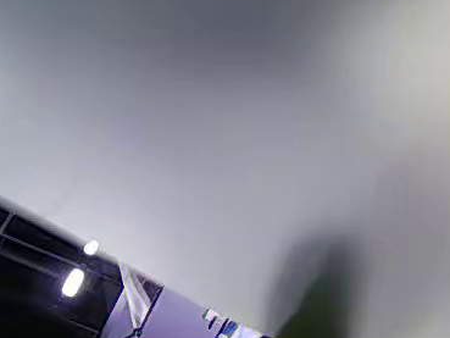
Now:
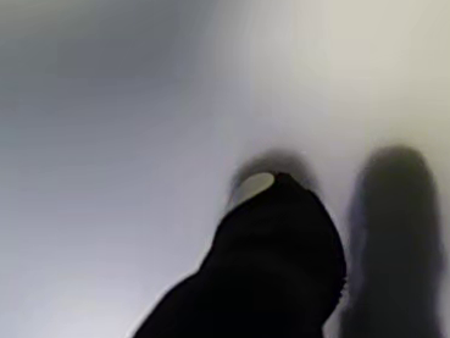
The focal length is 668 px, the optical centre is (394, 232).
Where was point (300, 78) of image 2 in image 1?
out of view
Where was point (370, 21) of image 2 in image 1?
out of view
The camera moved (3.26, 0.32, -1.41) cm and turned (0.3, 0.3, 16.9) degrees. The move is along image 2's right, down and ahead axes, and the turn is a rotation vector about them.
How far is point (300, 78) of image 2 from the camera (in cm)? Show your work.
Same point in image 1: out of view, so can't triangulate
Depth by eye ≈ 11.9 cm
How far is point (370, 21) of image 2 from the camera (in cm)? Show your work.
Same point in image 1: out of view, so can't triangulate
Depth by eye ≈ 11.8 cm
